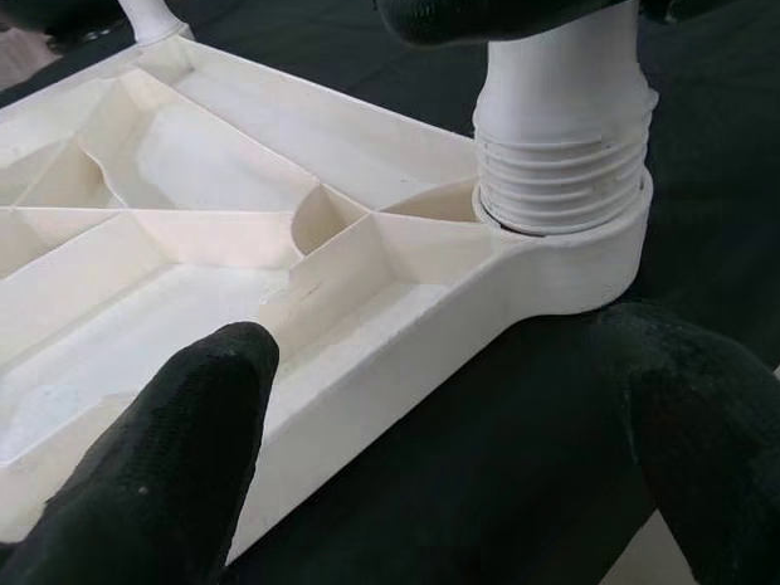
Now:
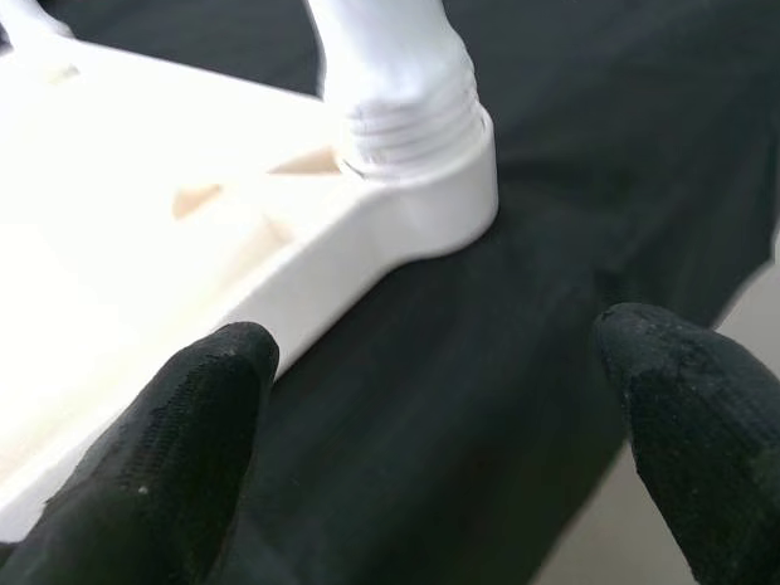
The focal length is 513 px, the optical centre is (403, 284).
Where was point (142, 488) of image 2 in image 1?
on the gripper
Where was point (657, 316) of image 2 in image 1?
on the gripper
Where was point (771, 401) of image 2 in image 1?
on the gripper
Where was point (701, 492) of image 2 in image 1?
on the gripper
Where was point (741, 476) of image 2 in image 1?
on the gripper
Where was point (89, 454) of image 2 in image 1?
on the gripper
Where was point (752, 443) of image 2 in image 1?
on the gripper
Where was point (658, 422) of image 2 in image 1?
on the gripper
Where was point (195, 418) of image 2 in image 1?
on the gripper
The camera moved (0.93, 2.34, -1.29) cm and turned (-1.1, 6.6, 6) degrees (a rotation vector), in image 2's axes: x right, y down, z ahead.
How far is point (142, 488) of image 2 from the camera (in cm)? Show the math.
Match in image 1: it moves with the camera, so can't triangulate
Depth ≈ 5.9 cm
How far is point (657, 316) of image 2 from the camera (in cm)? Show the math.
Match in image 1: it moves with the camera, so can't triangulate
Depth ≈ 8.8 cm
